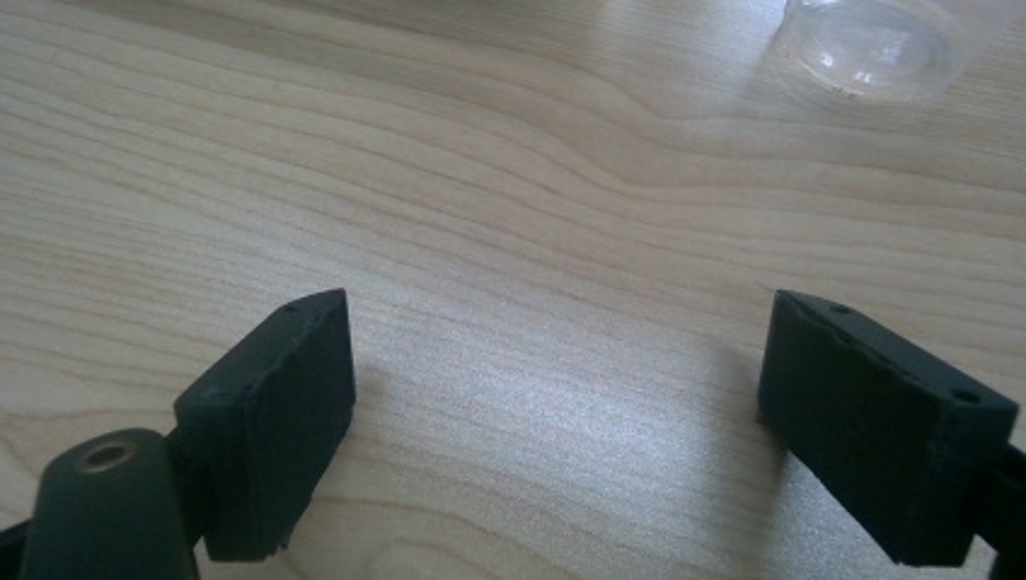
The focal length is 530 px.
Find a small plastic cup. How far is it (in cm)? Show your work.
Position in the image: (884, 49)
Opposite edges: (785, 50), (983, 50)
Apparent size = 983 - 785 = 198 px
Physical size: about 5.7 cm
Depth = focal length * physical size / apparent size = 530 * 5.7 / 198 = 15.3 cm
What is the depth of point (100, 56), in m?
0.15
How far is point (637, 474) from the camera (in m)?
0.10
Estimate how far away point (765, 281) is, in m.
0.12
